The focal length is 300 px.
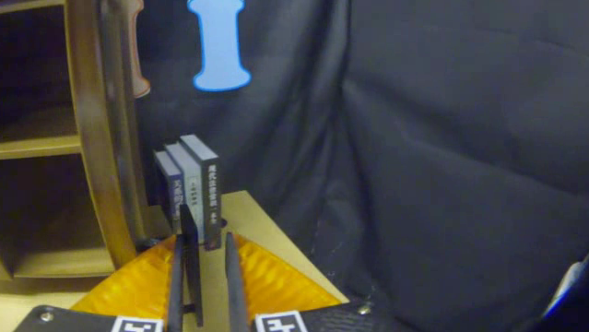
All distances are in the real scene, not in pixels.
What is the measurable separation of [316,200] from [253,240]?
416 millimetres

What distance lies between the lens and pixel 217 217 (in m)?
0.56

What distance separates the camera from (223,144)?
77.9cm

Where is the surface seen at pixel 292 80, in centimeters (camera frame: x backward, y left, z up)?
(-79.7, -0.2, 26.5)

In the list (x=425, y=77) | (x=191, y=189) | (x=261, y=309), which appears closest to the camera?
(x=261, y=309)

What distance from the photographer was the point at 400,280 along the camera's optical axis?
2.755ft

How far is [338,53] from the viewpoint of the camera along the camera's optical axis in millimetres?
835

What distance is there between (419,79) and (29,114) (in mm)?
942

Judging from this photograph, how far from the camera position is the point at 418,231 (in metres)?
0.79

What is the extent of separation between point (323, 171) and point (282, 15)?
0.56 meters

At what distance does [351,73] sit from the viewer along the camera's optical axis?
2.838ft

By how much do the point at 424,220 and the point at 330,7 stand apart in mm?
748

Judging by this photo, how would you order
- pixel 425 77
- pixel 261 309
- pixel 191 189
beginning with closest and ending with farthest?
pixel 261 309 → pixel 191 189 → pixel 425 77

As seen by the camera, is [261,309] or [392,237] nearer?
[261,309]

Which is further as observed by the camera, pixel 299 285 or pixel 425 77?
pixel 425 77

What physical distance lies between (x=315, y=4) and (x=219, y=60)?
0.36 meters

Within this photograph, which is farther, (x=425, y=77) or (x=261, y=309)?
(x=425, y=77)

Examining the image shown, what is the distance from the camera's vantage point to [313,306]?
9.3cm

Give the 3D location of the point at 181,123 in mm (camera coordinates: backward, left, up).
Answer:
(-701, 285, 121)

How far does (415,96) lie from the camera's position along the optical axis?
0.74 meters

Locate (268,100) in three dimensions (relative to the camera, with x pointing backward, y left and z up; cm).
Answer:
(-78.0, 6.6, 19.7)

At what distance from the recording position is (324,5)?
77.2 centimetres

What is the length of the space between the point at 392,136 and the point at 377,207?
237 mm
